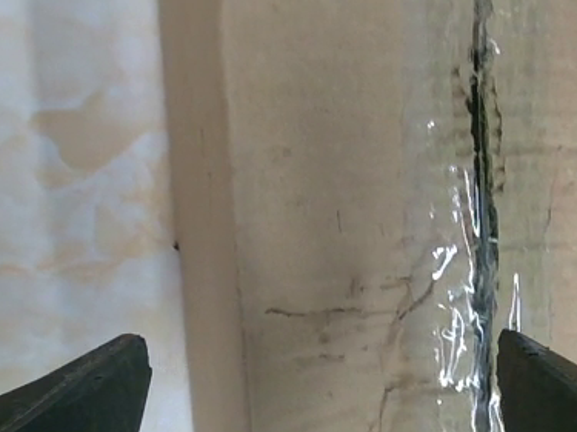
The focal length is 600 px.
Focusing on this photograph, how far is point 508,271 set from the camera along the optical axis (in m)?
0.194

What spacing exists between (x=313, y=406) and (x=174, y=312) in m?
0.104

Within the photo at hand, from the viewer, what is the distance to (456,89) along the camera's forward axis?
0.185 m

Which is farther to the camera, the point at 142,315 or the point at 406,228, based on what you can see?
the point at 142,315

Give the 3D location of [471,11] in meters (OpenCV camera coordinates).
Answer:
(0.056, -0.062, 0.185)

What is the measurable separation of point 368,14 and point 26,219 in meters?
0.152

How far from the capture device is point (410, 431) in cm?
18.4

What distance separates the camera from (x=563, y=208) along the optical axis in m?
0.200

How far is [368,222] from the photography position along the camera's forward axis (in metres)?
0.176

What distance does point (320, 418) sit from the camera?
172 millimetres

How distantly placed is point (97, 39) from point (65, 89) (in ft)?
0.078

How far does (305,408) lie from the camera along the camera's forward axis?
17.0cm

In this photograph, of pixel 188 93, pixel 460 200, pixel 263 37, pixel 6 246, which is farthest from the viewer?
pixel 6 246

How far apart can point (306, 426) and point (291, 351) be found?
24 millimetres

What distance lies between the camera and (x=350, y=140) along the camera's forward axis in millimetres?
172

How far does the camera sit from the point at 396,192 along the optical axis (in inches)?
7.04

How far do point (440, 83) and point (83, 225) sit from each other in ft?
0.489

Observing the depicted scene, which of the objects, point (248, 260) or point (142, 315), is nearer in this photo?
point (248, 260)

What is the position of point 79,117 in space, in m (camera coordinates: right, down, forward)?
(-0.082, -0.038, 0.245)

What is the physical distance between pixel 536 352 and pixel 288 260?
0.231 ft

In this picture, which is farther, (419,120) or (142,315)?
(142,315)

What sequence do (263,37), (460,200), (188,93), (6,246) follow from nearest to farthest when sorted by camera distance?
(263,37) < (460,200) < (188,93) < (6,246)

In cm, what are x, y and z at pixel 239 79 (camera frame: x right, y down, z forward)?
(-1.3, -3.5, 15.9)
